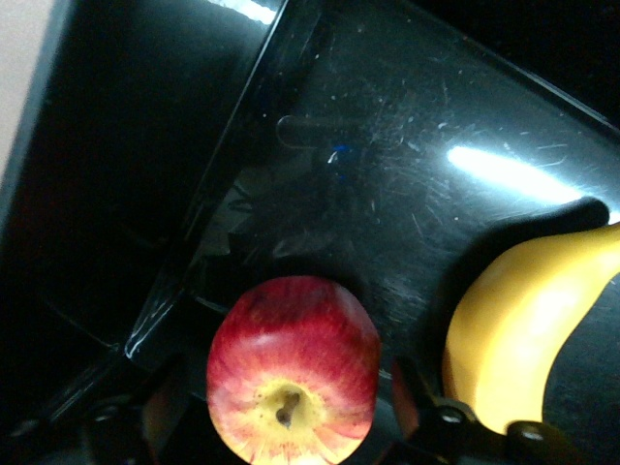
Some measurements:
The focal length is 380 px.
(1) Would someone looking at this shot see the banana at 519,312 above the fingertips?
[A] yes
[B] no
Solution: A
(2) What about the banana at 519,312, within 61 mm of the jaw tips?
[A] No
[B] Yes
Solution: A
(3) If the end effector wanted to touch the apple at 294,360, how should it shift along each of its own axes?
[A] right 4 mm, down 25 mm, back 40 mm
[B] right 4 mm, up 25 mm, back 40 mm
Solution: B
